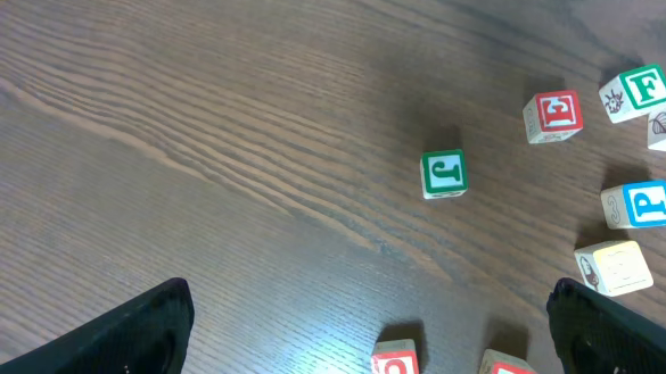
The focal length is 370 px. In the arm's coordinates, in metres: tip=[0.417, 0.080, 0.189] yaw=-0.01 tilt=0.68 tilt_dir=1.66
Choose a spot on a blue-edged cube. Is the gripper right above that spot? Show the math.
Blue-edged cube: at (639, 207)
Where the gripper would land: (384, 269)
Offset right in the picture ≈ 0.174 m
Offset up in the picture ≈ 0.044 m
Picture right, in the arm's axes = (cos(yaw), sin(yaw)) = (cos(-0.01), sin(-0.01)) = (1.000, -0.010)
Picture up, in the arm's axes = (-sin(yaw), cos(yaw)) = (0.010, 1.000)
Move = offset right × picture right + offset up × picture up = 0.174 × (1.000, -0.010) + 0.044 × (0.010, 1.000) = (0.174, 0.042) m
Goal = tip + move = (0.417, 0.080) + (0.174, 0.042) = (0.591, 0.122) m
Distance to move = √(0.174² + 0.042²) = 0.179 m
Lined up (within 0.02 m)? 0.179 ≥ 0.02, so no
